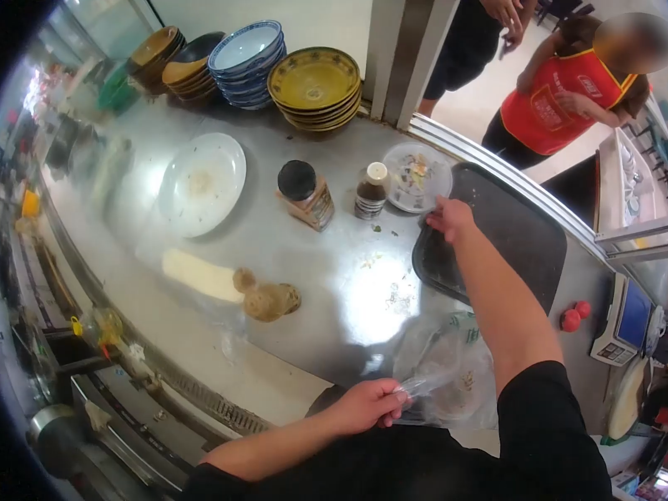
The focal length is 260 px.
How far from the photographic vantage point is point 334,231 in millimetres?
595

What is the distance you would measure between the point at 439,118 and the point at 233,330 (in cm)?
147.3

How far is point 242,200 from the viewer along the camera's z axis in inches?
23.44

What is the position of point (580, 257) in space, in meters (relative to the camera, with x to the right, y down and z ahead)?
(0.777, 0.023, 0.532)

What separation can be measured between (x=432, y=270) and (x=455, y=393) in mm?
297

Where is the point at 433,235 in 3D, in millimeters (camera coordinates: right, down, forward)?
(239, -36, 585)

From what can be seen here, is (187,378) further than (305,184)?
Yes

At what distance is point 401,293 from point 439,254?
0.132 m

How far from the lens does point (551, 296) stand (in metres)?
0.524

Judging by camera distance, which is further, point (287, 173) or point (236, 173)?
point (236, 173)

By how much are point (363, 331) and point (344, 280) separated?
0.414 ft

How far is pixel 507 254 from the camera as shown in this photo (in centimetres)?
56.5

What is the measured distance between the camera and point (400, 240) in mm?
592

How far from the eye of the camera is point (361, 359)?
22.07 inches

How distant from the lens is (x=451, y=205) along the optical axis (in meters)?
0.466

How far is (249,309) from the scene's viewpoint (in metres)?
0.359

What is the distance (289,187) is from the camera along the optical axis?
1.320 feet

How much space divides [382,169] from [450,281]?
0.342 metres

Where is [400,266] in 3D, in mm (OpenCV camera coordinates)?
(155, 38, 582)

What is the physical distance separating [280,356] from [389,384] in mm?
315

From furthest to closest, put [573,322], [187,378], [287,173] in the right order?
1. [187,378]
2. [573,322]
3. [287,173]

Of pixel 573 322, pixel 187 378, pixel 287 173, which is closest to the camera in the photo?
pixel 287 173
